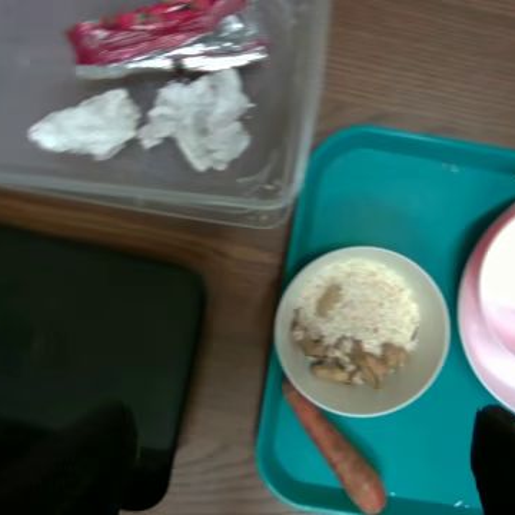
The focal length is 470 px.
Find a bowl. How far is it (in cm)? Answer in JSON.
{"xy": [354, 401], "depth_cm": 33.8}
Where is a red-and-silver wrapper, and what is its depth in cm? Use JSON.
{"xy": [179, 35], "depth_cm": 30.8}
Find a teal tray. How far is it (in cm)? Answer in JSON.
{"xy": [408, 192], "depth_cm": 36.0}
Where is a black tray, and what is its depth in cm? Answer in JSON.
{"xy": [16, 328], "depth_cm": 36.2}
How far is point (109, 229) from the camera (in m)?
0.360
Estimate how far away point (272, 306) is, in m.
0.367
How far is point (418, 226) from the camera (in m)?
0.362
